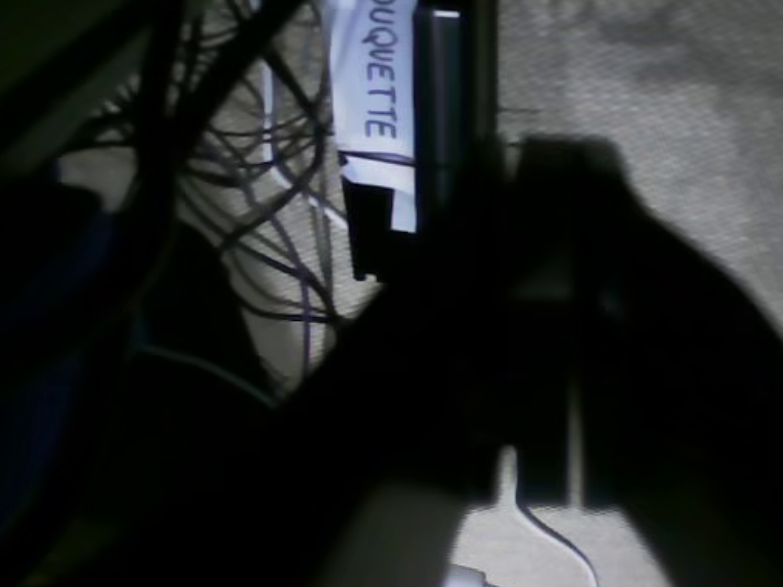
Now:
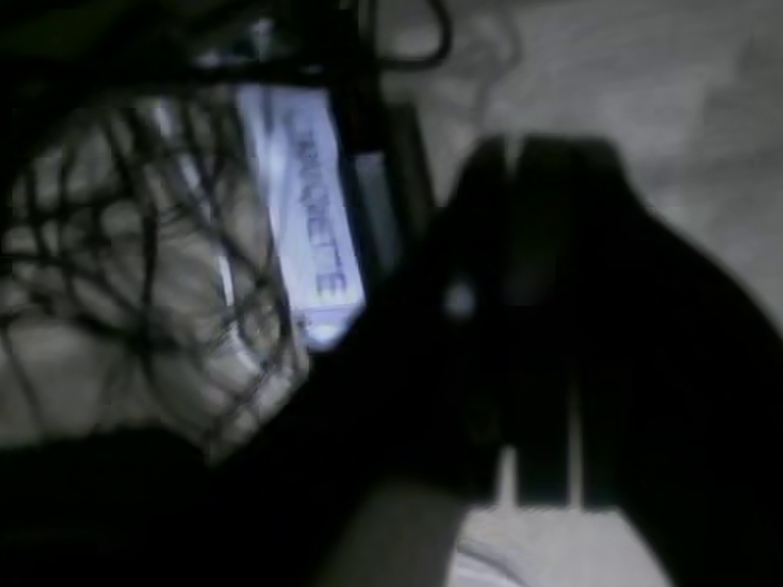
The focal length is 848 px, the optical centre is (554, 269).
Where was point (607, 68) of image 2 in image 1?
out of view
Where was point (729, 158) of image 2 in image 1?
out of view
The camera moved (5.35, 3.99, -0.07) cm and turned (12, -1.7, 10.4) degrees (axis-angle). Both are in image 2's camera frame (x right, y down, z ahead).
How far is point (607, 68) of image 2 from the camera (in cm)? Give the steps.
In image 1: out of view, so can't triangulate
Estimated depth ≈ 60.7 cm
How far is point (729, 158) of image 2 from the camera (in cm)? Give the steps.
In image 1: out of view, so can't triangulate
Estimated depth ≈ 63.2 cm
